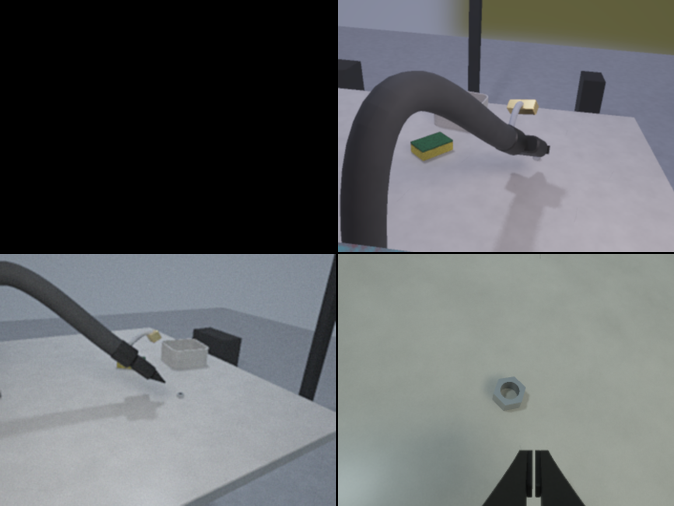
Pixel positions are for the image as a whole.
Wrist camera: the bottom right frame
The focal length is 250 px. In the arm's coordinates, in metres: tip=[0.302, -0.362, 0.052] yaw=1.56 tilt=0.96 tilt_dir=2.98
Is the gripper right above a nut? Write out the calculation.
Nut: pixel (512, 386)
Spot straight below the gripper: (515, 474)
Offset right in the image ≈ -0.007 m
Offset up in the image ≈ 0.056 m
Image right, in the arm's axes = (cos(yaw), sin(yaw)) = (cos(1.56), sin(1.56)) = (0.011, 1.000)
Image up, in the arm's axes = (-sin(yaw), cos(yaw)) = (-1.000, 0.011)
Move = offset right * image right + offset up * image up = -0.007 * (0.011, 1.000) + 0.056 * (-1.000, 0.011) = (-0.056, -0.006) m
Target = tip + move = (0.302, -0.362) + (-0.056, -0.006) = (0.246, -0.368) m
Distance to move = sqrt((-0.056)^2 + (-0.006)^2) = 0.056 m
Lined up (within 0.02 m)? 0.056 >= 0.02, so no
